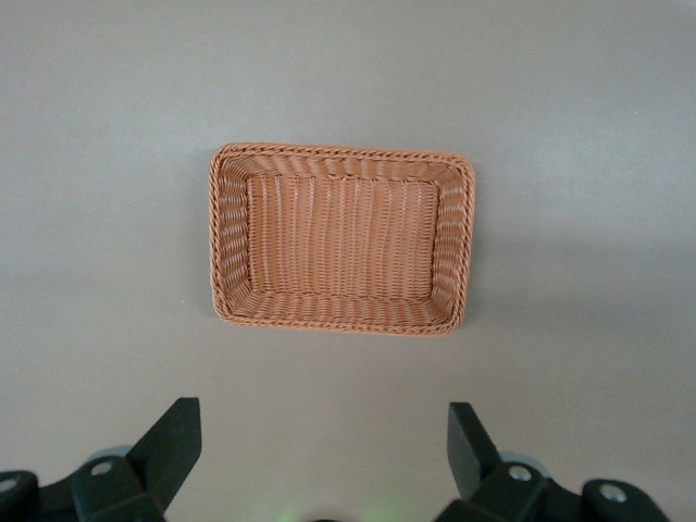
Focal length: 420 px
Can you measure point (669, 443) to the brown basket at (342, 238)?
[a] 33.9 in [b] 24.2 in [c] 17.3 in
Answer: [b] 24.2 in
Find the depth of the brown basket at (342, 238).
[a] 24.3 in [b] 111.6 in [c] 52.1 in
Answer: [a] 24.3 in
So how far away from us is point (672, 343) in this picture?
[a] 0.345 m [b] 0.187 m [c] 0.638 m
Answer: [c] 0.638 m
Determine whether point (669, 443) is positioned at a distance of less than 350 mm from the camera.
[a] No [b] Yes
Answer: [a] No
